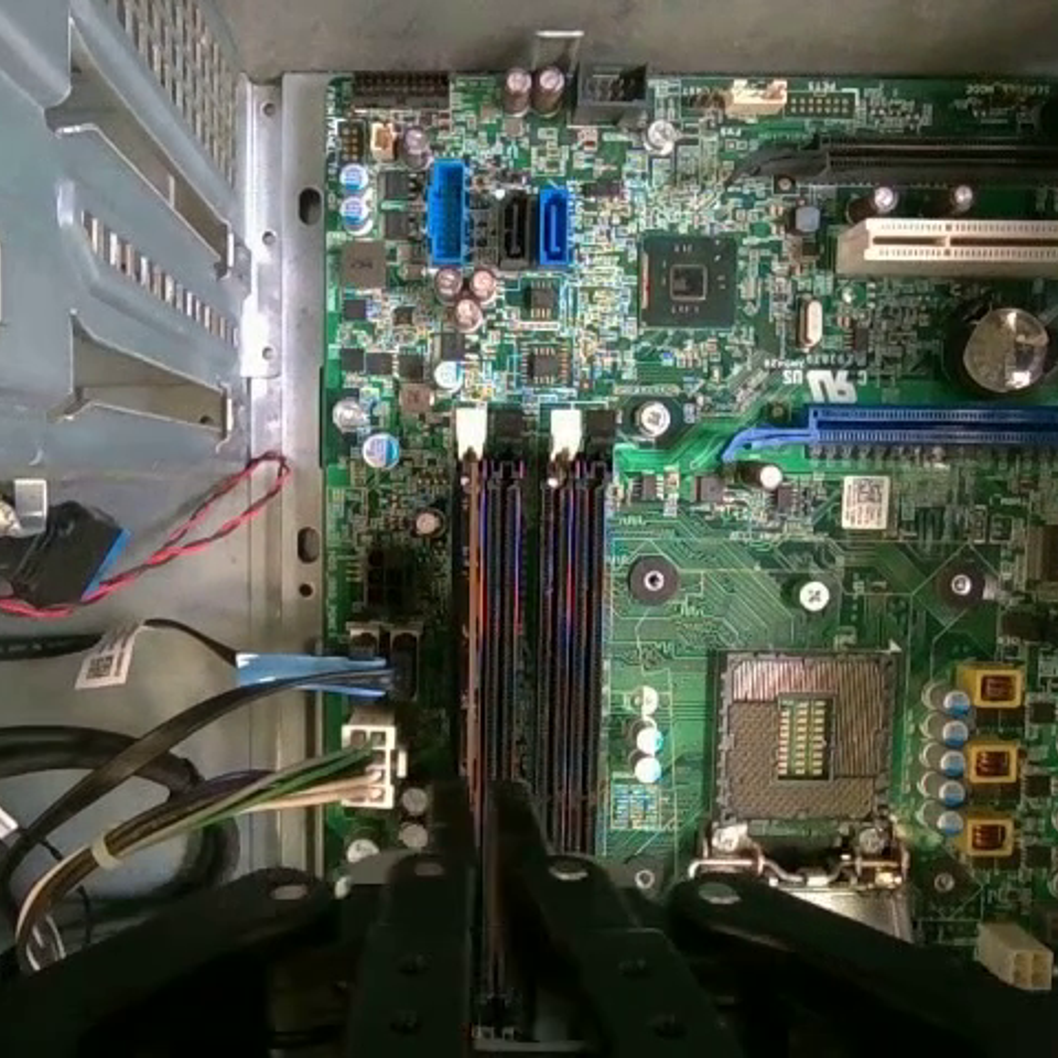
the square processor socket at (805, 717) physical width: 0.042 m.
